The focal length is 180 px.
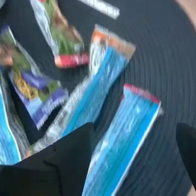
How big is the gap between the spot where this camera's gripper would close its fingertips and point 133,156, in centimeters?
3.8

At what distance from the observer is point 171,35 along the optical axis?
0.175m

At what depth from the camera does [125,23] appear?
0.638 ft

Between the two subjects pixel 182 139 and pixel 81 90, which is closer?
pixel 182 139

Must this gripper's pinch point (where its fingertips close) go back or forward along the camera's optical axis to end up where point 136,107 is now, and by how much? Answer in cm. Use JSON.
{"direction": "forward", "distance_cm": 3.2}

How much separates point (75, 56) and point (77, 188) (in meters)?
0.131

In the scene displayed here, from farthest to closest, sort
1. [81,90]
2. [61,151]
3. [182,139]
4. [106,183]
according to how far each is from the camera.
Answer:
[81,90] → [106,183] → [182,139] → [61,151]

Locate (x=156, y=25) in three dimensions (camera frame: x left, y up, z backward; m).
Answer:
(-0.062, 0.078, -0.184)

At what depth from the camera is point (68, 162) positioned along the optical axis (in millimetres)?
69

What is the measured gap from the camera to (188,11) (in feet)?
0.587

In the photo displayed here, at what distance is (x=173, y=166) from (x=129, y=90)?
0.072m

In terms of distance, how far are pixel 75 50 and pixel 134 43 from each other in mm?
61

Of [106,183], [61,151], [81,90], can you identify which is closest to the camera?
[61,151]

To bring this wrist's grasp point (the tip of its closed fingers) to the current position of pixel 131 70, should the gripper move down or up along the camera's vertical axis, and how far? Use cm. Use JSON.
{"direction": "up", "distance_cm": 4.6}

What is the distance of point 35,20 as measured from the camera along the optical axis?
0.231 m

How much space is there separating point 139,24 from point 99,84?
8.4 centimetres

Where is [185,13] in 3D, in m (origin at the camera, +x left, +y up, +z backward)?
(-0.093, 0.090, -0.179)

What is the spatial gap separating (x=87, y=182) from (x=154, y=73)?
112 millimetres

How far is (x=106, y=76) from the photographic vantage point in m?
0.167

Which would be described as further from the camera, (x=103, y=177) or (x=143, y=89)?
(x=143, y=89)

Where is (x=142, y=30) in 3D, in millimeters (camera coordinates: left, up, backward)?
(-48, 72, -186)

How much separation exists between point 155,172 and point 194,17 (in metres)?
0.159

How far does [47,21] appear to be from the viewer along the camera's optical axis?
18.8 centimetres

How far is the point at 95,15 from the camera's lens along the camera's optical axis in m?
0.209

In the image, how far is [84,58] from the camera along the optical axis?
18.3cm

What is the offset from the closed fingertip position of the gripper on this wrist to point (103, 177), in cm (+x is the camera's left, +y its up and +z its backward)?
(1.9, -4.1, -2.7)

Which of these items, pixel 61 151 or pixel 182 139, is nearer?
pixel 61 151
